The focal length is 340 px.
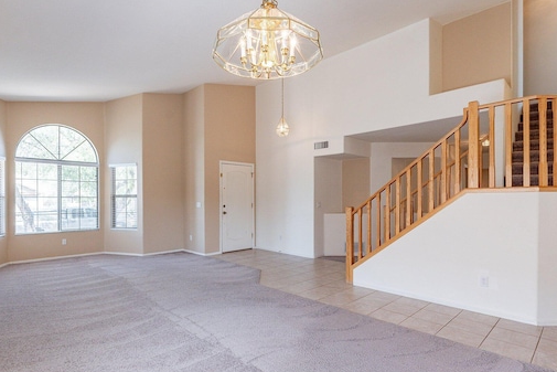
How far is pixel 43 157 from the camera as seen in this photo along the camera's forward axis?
21.9 ft

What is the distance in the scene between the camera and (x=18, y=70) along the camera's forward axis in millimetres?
4983

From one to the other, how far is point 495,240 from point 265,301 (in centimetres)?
263

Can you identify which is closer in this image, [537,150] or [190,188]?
[537,150]

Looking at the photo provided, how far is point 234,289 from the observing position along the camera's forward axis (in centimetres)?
455

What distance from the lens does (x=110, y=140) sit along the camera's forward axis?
7362mm

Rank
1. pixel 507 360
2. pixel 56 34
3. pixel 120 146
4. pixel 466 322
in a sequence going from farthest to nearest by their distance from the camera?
1. pixel 120 146
2. pixel 56 34
3. pixel 466 322
4. pixel 507 360

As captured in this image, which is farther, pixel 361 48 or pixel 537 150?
pixel 361 48

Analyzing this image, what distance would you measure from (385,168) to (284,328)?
4773 millimetres

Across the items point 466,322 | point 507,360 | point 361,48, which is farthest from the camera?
point 361,48

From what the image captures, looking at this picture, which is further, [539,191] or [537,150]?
[537,150]

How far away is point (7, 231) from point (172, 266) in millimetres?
3383

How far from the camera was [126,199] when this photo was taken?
23.8 feet

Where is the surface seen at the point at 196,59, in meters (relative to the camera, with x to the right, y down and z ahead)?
(-1.35, -2.07, 5.51)

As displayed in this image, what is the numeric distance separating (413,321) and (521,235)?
1398 mm

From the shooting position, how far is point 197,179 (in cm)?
722

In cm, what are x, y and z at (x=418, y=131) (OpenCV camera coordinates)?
(235, -90, 586)

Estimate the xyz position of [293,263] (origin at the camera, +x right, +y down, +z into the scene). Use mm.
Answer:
(277, 1456, 6272)

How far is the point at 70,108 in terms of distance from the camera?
274 inches

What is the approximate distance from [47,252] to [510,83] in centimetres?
874

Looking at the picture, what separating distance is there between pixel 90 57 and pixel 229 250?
4.47 m

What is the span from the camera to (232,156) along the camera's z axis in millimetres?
7487

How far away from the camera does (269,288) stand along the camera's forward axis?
15.2ft
